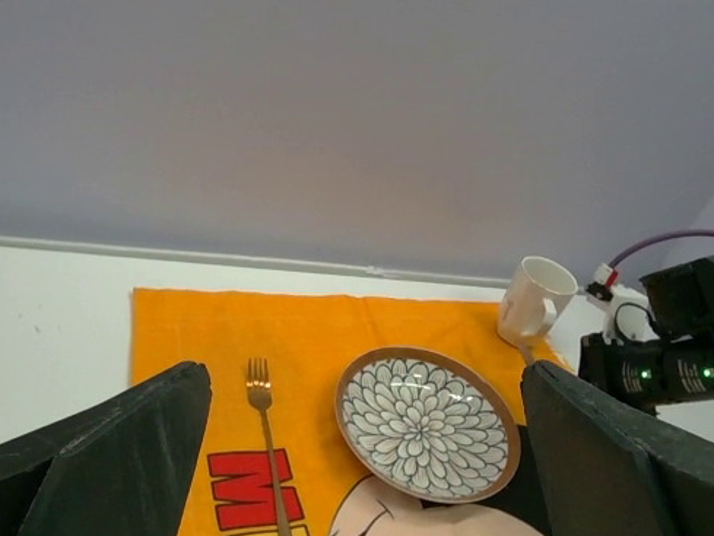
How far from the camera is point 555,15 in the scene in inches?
27.32

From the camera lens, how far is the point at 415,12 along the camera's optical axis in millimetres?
656

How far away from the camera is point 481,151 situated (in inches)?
30.98

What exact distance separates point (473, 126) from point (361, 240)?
22.1cm

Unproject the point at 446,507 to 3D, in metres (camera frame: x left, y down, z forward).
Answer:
(-0.087, 0.233, 0.537)

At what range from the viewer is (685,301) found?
1.509ft

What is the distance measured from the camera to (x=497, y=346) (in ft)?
2.532

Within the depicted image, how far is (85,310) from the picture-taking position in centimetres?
62.5

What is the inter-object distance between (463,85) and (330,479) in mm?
496

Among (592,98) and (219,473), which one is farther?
(592,98)

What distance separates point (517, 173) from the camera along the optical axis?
824mm

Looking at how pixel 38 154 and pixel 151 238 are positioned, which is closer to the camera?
pixel 38 154

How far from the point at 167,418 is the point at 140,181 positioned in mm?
638

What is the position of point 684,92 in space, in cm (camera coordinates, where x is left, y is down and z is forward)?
(-46.6, -25.0, 80.1)

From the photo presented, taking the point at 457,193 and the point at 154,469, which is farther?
the point at 457,193

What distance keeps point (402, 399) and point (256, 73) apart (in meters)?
0.400

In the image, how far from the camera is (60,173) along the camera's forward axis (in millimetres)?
679

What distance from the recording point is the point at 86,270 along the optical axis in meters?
0.679

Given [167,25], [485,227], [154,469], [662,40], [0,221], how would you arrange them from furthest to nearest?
[485,227] > [662,40] > [0,221] > [167,25] > [154,469]

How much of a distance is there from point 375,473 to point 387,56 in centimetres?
46.7

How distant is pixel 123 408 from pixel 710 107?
951 millimetres

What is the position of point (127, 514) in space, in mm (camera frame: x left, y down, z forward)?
(42, 45, 104)

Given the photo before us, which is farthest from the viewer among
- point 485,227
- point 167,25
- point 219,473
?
point 485,227
